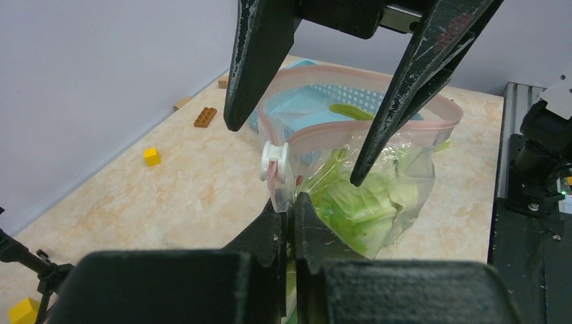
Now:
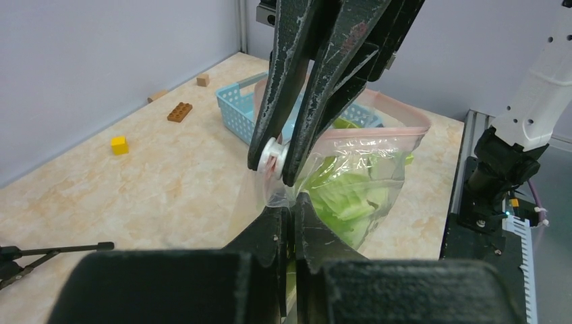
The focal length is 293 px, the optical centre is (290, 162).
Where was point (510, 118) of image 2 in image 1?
[566, 88]
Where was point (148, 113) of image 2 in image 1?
[175, 121]
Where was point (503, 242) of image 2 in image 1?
[562, 226]
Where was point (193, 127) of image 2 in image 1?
[220, 131]
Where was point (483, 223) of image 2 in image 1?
[536, 207]
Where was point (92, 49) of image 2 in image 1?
[116, 66]
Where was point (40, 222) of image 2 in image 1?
[89, 237]
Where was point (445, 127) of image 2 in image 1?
[482, 104]
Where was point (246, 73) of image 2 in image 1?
hidden
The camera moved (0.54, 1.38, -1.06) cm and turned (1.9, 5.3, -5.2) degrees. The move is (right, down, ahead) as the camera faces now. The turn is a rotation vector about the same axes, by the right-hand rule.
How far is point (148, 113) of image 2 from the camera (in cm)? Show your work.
Match in image 1: (175, 121)
Lens distortion: small
With the camera's turn undone = (175, 121) rotated by (-1.9, -5.3, 5.2) degrees = (147, 118)
Shift in y = 118 - 113 = 5 px, too small to triangulate
Depth: about 69.0 cm
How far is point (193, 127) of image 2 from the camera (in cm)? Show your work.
Match in image 1: (220, 131)
Lens distortion: small
With the camera's turn undone = (220, 131) rotated by (-1.9, -5.3, 5.2) degrees = (194, 132)
Shift in y = 132 - 127 = 5 px, too small to triangulate
Depth: about 66.1 cm
